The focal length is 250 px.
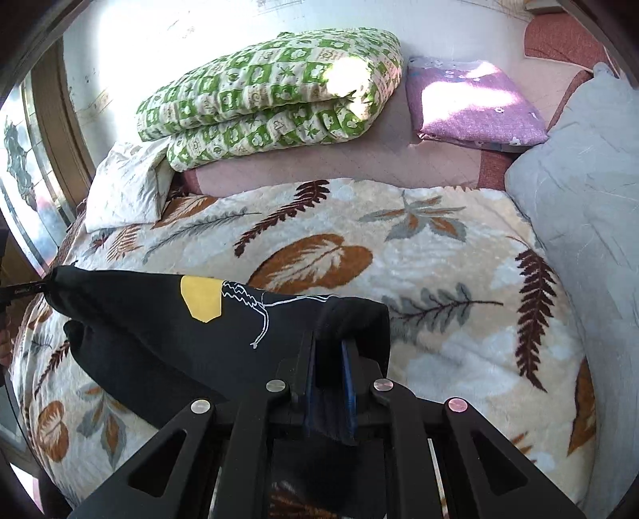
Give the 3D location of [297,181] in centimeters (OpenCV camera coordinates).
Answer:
(-5.8, -18.8, 46.9)

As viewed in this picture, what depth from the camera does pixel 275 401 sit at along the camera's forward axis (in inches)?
2.68

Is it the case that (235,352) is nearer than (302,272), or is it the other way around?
(235,352)

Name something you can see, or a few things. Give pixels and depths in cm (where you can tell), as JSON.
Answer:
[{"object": "folded green-and-cream checked quilt", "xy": [272, 96], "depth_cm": 27.7}, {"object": "pink quilted sheet", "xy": [360, 160], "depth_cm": 41.5}, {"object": "pale grey pillow", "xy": [579, 208]}, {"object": "folded purple floral cloth", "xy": [471, 104], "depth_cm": 29.8}]

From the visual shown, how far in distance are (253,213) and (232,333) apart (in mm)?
324

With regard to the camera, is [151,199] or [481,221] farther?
[151,199]

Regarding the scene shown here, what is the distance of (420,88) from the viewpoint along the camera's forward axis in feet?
1.106

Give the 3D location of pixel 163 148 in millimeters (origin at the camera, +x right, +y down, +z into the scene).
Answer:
(-426, -329, 475)

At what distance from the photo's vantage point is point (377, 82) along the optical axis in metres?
0.264

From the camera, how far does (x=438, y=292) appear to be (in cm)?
24.6

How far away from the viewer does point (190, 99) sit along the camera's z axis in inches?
11.16

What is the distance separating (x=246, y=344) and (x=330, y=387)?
0.061 meters

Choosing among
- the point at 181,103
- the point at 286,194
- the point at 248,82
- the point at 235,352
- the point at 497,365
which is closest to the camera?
the point at 235,352

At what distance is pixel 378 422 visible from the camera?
0.207 ft

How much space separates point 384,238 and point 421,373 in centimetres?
18.8

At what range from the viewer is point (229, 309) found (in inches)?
6.22

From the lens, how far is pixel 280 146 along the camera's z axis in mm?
387

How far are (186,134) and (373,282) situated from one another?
1.543 ft
